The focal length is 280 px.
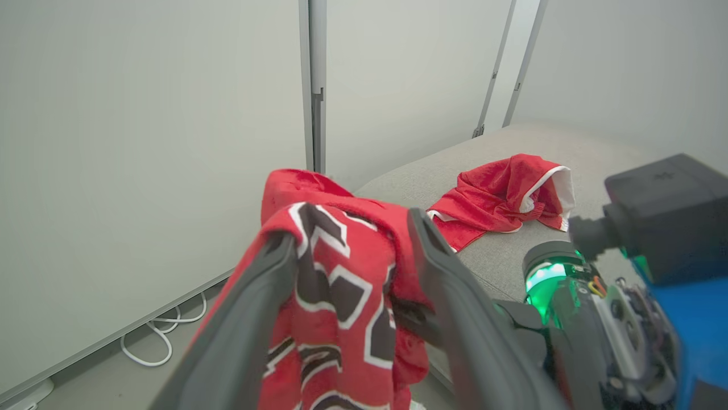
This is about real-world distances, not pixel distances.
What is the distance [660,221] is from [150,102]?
619mm

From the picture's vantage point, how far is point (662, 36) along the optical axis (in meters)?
0.891

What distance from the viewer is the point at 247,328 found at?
2.56 inches

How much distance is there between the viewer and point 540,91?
125.3 centimetres

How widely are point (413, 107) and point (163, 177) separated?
81.8 cm

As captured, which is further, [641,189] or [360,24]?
[360,24]

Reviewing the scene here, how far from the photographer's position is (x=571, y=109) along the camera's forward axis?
3.864 feet

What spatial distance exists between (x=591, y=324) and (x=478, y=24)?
1269 millimetres

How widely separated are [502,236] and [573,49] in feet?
3.690

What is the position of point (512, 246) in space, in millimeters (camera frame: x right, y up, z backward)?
(233, -77, -437)

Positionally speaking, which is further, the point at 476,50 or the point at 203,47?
the point at 476,50

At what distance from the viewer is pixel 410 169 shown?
675 mm

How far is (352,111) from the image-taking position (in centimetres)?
82.6

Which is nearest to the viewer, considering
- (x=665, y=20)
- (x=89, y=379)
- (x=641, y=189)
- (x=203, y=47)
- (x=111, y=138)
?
(x=641, y=189)

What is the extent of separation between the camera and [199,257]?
0.648m

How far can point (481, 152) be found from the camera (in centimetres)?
75.6

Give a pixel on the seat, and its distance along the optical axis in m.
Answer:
(495, 261), 0.420 m

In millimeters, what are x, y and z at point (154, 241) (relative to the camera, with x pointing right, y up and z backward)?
(-432, -90, -556)
